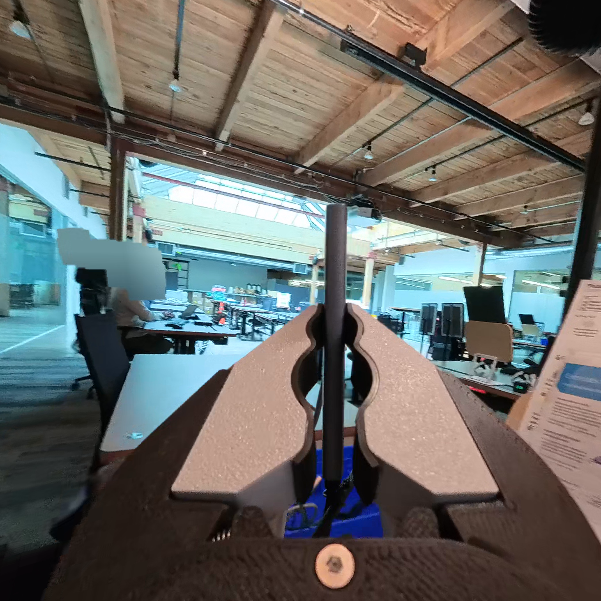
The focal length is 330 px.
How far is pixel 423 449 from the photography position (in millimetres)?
66

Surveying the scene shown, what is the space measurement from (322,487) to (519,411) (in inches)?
14.08

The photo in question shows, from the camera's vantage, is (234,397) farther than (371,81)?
No

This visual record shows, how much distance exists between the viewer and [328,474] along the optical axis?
0.390ft

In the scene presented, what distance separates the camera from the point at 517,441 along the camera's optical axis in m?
0.065

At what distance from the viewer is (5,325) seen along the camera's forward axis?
5114mm

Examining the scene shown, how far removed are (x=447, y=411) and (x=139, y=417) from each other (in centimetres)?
105.7

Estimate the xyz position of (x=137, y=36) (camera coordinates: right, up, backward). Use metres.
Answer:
(-1.505, 2.461, -3.661)

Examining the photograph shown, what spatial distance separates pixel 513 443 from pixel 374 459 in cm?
3.1

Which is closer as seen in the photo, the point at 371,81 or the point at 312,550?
the point at 312,550

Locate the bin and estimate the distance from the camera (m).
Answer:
(362, 517), 0.430 m

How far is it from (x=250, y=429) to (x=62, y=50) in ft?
17.405

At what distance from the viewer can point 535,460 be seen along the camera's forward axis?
6.1cm

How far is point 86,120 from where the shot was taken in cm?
486.9

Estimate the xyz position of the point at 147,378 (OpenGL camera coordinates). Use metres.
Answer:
(-0.605, -0.331, -1.386)

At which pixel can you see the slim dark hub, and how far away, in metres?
(333, 265), 0.125 metres

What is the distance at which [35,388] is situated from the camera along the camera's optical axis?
3494 millimetres

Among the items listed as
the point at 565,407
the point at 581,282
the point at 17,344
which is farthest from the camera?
the point at 17,344

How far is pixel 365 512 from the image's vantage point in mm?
471
